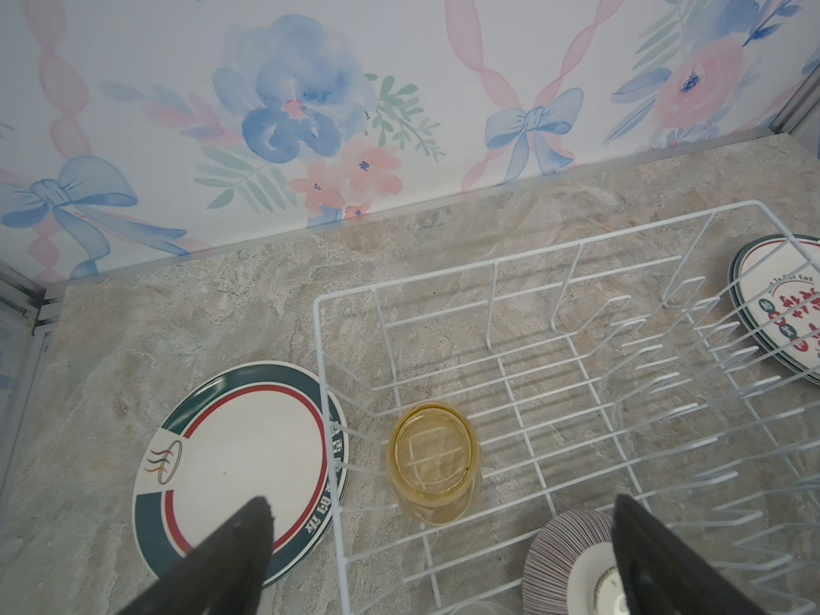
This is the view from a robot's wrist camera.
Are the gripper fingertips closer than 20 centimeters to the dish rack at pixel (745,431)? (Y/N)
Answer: N
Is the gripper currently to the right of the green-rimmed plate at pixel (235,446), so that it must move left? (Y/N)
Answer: Y
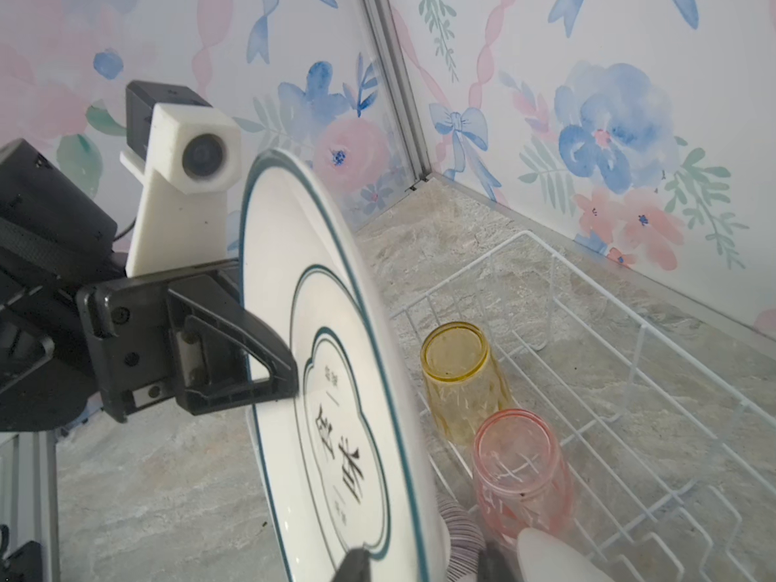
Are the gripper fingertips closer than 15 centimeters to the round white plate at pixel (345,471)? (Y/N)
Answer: Y
